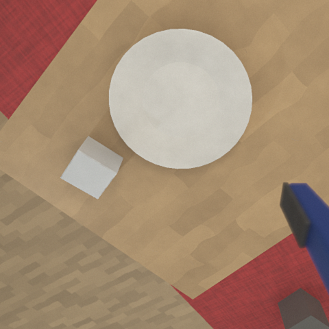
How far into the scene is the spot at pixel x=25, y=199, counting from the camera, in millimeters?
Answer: 1599
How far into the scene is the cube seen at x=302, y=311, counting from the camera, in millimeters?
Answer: 475
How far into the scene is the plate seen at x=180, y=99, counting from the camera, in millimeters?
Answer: 361
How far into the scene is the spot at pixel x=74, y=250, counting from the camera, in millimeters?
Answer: 1748
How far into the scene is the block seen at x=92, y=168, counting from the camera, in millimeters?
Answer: 369
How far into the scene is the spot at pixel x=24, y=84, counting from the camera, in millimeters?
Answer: 372
